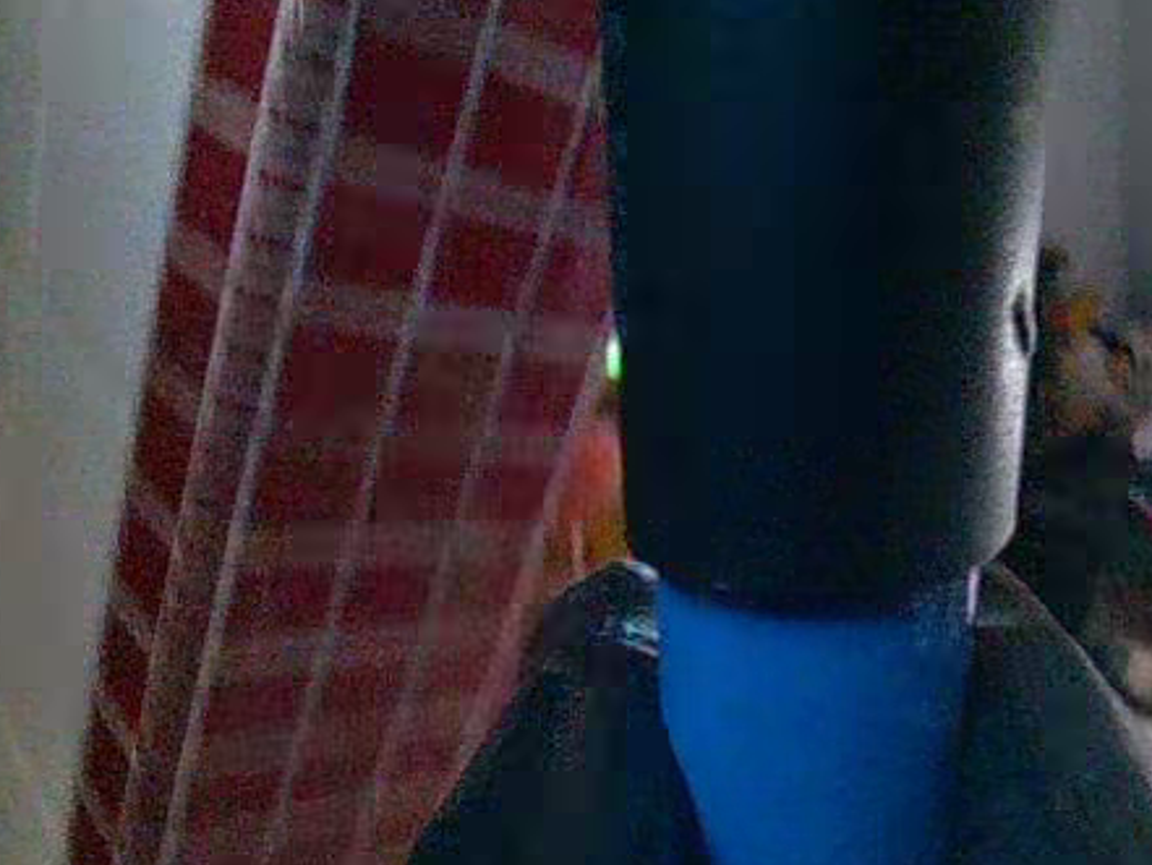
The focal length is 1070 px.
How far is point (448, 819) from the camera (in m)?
0.068
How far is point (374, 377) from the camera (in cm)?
40.5
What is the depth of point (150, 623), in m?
0.403
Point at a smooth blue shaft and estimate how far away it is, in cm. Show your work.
Location: (811, 725)
Edges: (695, 805), (948, 802)
Size in the image = sqrt((948 - 695)^2 + (805 - 802)^2) = 253 px
Real size ≈ 1.6 cm
Distance from the camera = focal length * real size / size in the image = 1070 * 1.6 / 253 = 6.8 cm
